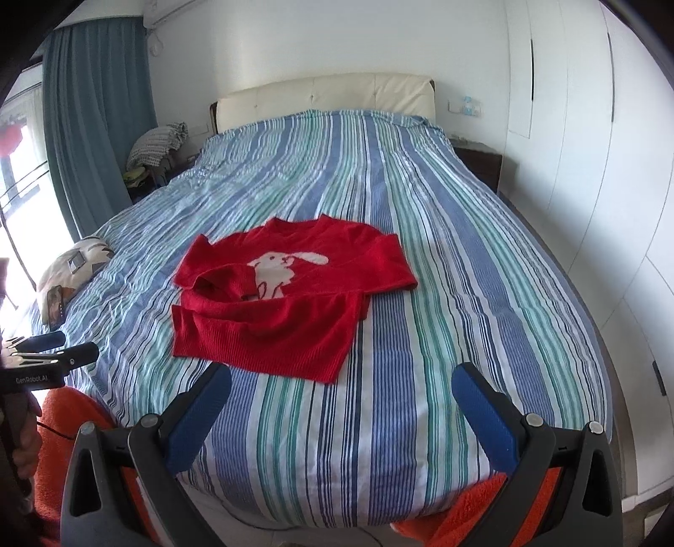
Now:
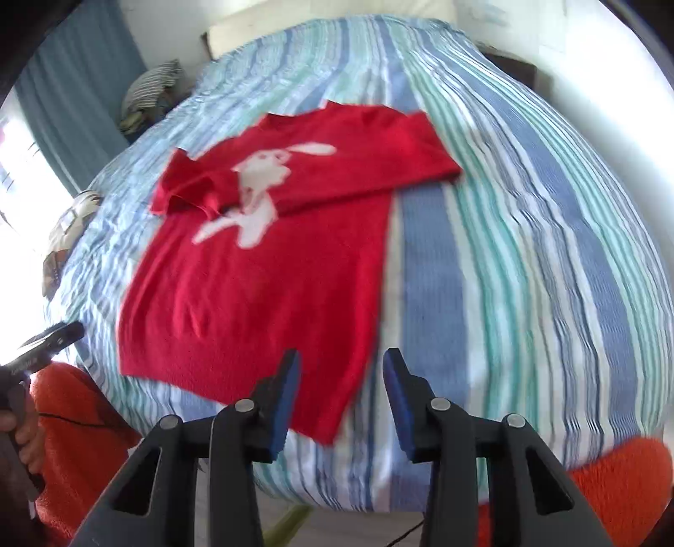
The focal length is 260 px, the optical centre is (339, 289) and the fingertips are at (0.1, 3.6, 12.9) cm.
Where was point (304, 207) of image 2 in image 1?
[306, 302]
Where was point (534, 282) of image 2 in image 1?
[461, 355]
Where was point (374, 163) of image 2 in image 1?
[356, 275]
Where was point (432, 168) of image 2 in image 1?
[397, 281]
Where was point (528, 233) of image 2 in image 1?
[459, 324]
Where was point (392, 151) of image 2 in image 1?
[370, 266]
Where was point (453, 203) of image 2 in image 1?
[409, 305]
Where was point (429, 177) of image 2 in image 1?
[394, 288]
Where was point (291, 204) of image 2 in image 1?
[297, 300]
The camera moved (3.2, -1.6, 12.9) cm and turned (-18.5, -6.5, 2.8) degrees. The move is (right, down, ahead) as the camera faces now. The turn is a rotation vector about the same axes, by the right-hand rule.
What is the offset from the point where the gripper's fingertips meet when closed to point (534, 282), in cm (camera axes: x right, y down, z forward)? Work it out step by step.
In image 1: (461, 355)
Lens distortion: too large to triangulate
Depth by eye ~ 18.8 cm
Right of the camera ~ 17.8 cm
Down from the camera ~ -0.6 cm
Offset = (right, down, depth) - fingertips = (17.8, -0.6, 18.8) - (0.1, 3.6, 12.9) = (17.7, -4.2, 5.9) cm
If I closed now, would that point be between the fingertips? no
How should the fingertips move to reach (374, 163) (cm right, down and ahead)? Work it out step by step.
In image 1: (356, 275)
Lens distortion: too large to triangulate
Depth by eye ~ 28.2 cm
Right of the camera ~ 4.2 cm
Down from the camera ~ -15.1 cm
Offset = (right, down, depth) - fingertips = (4.2, -15.1, 28.2) - (0.1, 3.6, 12.9) = (4.1, -18.7, 15.3) cm
If I closed now, would that point be between the fingertips? no
